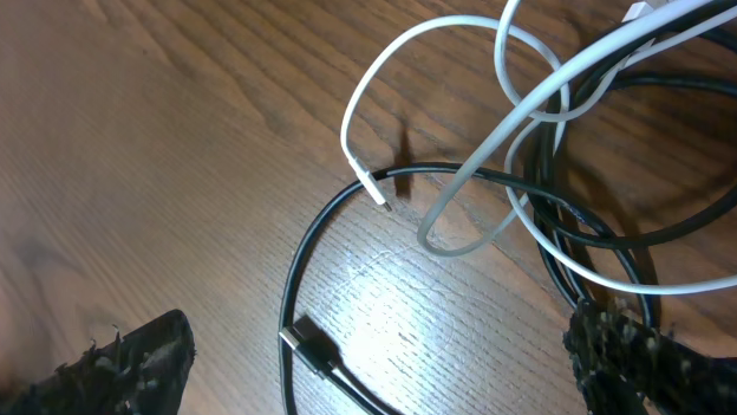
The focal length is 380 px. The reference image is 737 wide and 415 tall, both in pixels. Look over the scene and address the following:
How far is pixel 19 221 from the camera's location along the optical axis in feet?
1.089

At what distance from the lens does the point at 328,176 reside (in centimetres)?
20.4

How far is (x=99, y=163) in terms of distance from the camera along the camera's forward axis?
28.1 cm

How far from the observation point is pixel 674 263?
14.6 cm

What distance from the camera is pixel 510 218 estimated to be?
0.155m

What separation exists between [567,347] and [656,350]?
0.102 ft

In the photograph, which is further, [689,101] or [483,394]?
[483,394]

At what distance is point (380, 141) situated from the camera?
190 millimetres

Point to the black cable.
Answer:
(301, 251)

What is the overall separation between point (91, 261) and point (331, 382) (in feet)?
0.722

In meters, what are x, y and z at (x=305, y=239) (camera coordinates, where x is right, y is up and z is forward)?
(-0.034, -0.017, 0.208)

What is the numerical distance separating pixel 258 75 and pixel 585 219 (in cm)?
18.1

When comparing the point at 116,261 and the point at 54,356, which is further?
the point at 54,356

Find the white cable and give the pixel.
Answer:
(379, 63)

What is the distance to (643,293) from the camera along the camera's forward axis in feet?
0.443

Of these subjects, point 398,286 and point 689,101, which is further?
point 398,286

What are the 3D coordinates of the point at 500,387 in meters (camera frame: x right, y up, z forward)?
(0.060, -0.082, 0.175)

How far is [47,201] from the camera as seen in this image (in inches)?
12.28

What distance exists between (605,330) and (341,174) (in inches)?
5.57
